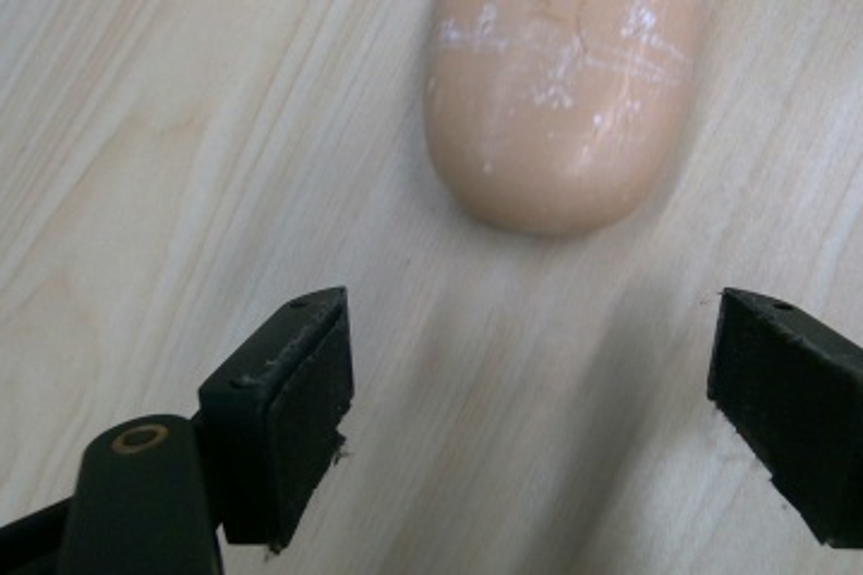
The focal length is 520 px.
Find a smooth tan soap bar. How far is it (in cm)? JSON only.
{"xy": [559, 94], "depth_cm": 10.1}
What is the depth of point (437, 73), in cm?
10.8
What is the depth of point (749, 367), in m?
0.085
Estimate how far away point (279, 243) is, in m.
0.132
